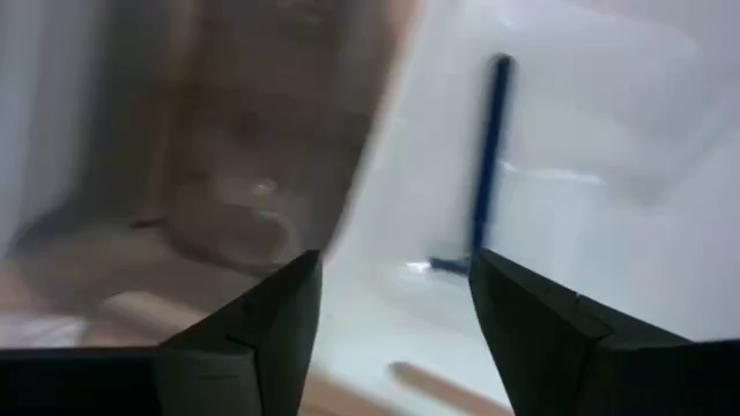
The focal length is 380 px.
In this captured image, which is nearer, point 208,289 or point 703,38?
point 703,38

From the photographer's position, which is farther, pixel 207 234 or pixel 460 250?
pixel 207 234

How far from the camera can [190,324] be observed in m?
0.246

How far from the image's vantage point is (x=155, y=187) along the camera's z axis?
249mm

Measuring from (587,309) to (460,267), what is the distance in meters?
0.136

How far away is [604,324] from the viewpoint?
0.066 meters

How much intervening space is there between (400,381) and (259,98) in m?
0.189

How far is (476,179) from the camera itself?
0.204 metres

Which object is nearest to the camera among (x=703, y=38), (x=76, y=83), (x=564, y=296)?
(x=564, y=296)

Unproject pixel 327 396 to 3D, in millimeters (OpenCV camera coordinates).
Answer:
(-25, 115, 227)

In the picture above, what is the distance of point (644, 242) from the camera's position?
0.186m

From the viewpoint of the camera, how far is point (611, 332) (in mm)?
63

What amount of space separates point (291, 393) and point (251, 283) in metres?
0.168

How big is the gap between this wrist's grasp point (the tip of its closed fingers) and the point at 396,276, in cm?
10.8

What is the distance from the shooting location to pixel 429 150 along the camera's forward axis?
209 millimetres

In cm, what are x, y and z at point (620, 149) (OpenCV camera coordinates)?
(12.6, -2.9, 18.8)

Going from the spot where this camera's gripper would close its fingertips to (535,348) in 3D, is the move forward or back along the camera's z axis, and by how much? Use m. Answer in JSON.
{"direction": "back", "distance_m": 0.030}

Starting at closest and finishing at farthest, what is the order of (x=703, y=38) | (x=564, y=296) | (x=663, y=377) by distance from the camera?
(x=663, y=377) → (x=564, y=296) → (x=703, y=38)

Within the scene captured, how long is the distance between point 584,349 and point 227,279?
219mm

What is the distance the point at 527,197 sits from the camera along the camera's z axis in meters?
0.198

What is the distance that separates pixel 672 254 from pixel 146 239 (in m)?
0.307

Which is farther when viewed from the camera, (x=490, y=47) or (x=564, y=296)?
(x=490, y=47)

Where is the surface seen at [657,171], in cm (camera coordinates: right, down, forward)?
(14.2, -1.8, 18.4)

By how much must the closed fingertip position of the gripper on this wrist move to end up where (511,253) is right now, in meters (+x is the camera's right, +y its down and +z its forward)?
(0.065, 0.006, 0.091)

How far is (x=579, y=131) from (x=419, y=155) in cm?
8.3

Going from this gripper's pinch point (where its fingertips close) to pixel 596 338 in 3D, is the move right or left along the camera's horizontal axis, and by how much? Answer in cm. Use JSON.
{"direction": "right", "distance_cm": 2.7}

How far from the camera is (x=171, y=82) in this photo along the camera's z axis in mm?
238
